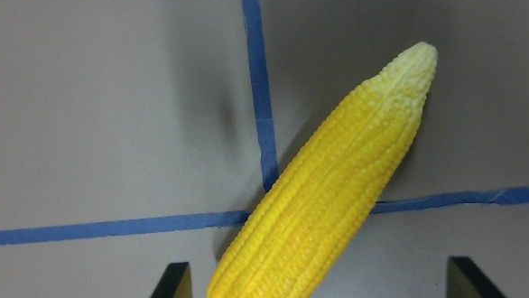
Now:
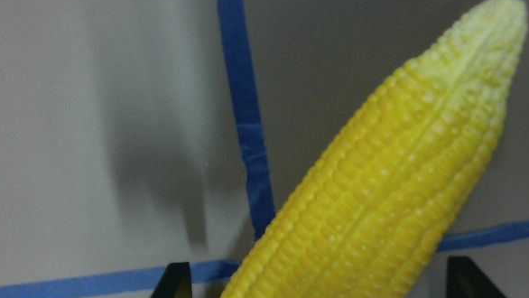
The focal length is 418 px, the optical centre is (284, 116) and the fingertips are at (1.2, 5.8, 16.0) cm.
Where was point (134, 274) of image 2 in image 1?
[182, 218]
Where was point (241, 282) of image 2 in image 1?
[255, 216]
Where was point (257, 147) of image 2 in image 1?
[269, 134]
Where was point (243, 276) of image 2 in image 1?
[257, 213]
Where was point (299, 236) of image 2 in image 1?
[292, 185]
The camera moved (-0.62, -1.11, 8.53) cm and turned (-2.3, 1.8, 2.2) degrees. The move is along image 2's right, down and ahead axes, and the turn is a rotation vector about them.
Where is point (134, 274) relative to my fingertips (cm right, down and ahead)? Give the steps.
Same point in image 1: (182, 218)
Lens distortion: small
Corrected for the turn = (182, 218) rotated by (2.3, -1.8, -2.2) degrees = (173, 205)
Shift in y = 205 - 274 = -69 px
Pixels from centre = 205 - 116 = 89 px
Depth = (focal length * move down - pixels from centre * move ahead) / shift = (418 * (-1.11) - 89 * 8.53) / (-69) = (-463.98 - 759.17) / (-69) = -1223.15 / (-69) = 17.7 cm
Right of the camera = (x - centre x) * depth / focal length = (134 - 284) * 17.7 / 418 = -6.4 cm
Down from the camera = (y - centre y) * depth / focal length = (274 - 116) * 17.7 / 418 = 6.7 cm
From the fingertips = (right, down, depth) - fingertips = (-6.4, 6.7, 17.7) - (1.2, 5.8, 16.0) = (-7.6, 0.9, 1.7) cm
Would closing now pinch that exact spot? no
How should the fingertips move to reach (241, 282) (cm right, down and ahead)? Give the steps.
Same point in image 1: (255, 216)
Lens distortion: small
Corrected for the turn = (255, 216) rotated by (2.3, -1.8, -2.2) degrees = (246, 200)
Shift in y = 200 - 282 = -82 px
Pixels from centre = 200 - 116 = 84 px
Depth = (focal length * move down - pixels from centre * move ahead) / shift = (418 * (-1.11) - 84 * 8.53) / (-82) = (-463.98 - 716.52) / (-82) = -1180.5 / (-82) = 14.4 cm
Right of the camera = (x - centre x) * depth / focal length = (241 - 284) * 14.4 / 418 = -1.5 cm
Down from the camera = (y - centre y) * depth / focal length = (282 - 116) * 14.4 / 418 = 5.7 cm
From the fingertips = (right, down, depth) - fingertips = (-1.5, 5.7, 14.4) - (1.2, 5.8, 16.0) = (-2.7, -0.1, -1.6) cm
Would closing now pinch that exact spot? maybe
